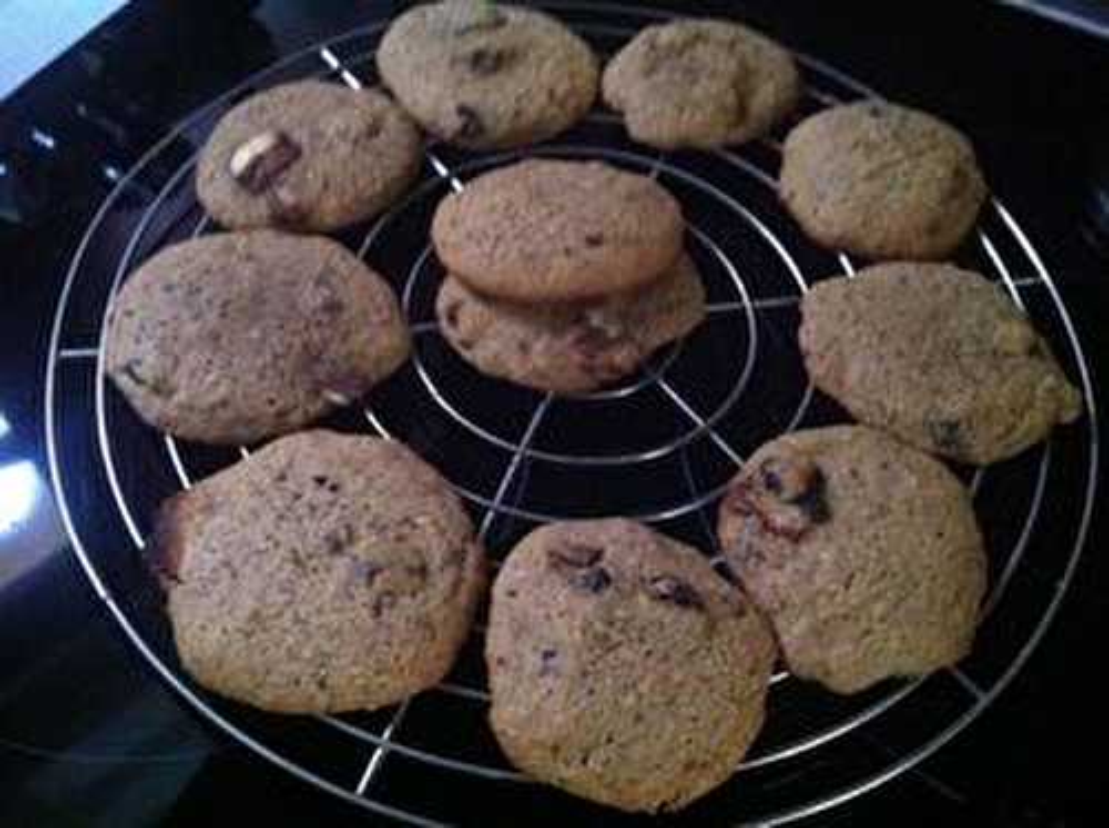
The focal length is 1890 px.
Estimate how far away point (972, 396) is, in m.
0.522
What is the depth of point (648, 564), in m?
0.490
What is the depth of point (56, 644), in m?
0.502
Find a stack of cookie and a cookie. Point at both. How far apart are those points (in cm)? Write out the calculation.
Stack of cookie: pixel (564, 274), depth ≈ 52.5 cm
Cookie: pixel (320, 576), depth ≈ 48.6 cm
Gap in the image plane ≈ 10.2 cm
Depth gap = 52.5 - 48.6 = 3.9 cm
Total distance = sqrt(gap in the image plane^2 + depth gap^2) = sqrt(10.2^2 + 3.9^2) = 10.9 cm
